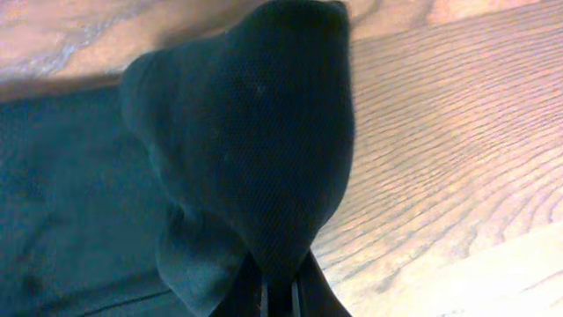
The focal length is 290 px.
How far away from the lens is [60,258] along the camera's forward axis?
0.16 metres

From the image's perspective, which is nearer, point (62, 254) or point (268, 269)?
point (268, 269)

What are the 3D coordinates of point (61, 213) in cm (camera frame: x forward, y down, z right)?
(15.4, 3.1, -11.8)

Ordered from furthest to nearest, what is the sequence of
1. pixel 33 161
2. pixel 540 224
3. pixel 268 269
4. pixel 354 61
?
pixel 540 224, pixel 354 61, pixel 33 161, pixel 268 269

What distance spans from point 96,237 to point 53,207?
27 mm

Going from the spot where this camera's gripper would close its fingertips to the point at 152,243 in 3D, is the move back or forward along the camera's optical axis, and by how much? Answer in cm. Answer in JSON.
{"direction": "forward", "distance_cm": 6.9}

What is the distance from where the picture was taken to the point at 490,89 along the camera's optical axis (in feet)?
0.70

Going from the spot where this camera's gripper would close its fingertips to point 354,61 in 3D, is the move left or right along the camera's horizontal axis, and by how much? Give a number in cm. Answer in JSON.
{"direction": "right", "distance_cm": 4.9}

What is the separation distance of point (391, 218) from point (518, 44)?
0.17 meters

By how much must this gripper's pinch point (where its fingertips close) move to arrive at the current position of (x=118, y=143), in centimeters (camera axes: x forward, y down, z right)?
(6.0, -4.2, -8.7)

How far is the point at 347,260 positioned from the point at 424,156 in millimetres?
93

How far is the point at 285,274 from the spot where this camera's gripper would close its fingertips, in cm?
2.7

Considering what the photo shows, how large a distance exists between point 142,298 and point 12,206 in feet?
0.28

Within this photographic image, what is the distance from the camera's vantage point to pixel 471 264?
0.746ft

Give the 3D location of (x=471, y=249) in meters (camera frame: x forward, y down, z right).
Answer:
(0.226, 0.074, 0.153)

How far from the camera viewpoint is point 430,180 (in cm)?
20.9

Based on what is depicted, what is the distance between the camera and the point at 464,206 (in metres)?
0.22

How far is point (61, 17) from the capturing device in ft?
0.48

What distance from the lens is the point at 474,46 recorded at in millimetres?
206

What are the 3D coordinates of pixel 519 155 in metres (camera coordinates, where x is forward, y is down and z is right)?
(0.227, -0.001, 0.193)

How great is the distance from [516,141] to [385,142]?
11.9 cm

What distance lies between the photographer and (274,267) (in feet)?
0.23

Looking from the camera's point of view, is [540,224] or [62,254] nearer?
[62,254]

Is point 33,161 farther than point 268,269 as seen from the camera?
Yes

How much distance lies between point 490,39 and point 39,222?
1.032ft

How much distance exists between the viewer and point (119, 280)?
0.16 m

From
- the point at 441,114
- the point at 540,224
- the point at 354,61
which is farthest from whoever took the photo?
the point at 540,224
